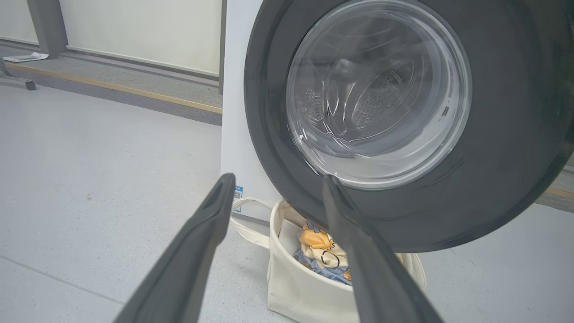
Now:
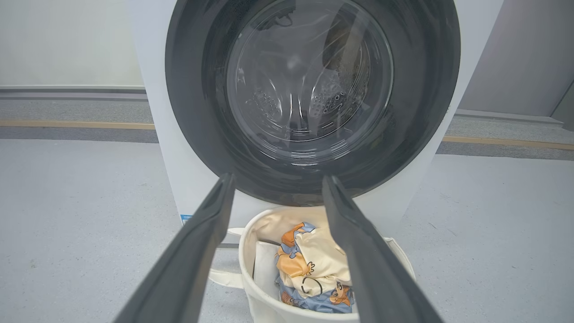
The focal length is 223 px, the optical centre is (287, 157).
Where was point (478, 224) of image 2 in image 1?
[498, 260]
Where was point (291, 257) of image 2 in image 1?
[316, 232]
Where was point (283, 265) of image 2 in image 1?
[306, 237]
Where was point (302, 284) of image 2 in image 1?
[322, 255]
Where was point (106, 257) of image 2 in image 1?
[150, 206]
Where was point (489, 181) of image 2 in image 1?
[519, 222]
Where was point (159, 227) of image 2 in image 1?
[197, 192]
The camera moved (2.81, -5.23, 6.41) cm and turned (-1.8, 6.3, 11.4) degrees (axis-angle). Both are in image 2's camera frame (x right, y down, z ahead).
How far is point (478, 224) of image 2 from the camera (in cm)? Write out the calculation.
In image 1: (498, 260)
Lens distortion: too large to triangulate
Depth ≈ 80.8 cm
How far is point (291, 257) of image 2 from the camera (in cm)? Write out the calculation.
In image 1: (316, 232)
Lens distortion: small
With the camera's turn undone = (316, 232) rotated by (1.8, -6.3, -11.4) degrees = (305, 219)
Disparity in y = 219 − 257 = -38 px
Pixels from centre = 219 − 157 = 62 px
Depth = (focal length × move down − pixels from centre × move ahead) / disparity = (223 × (-5.23) − 62 × 6.41) / (-38) = (-1166.29 − 397.42) / (-38) = -1563.71 / (-38) = 41.2 cm
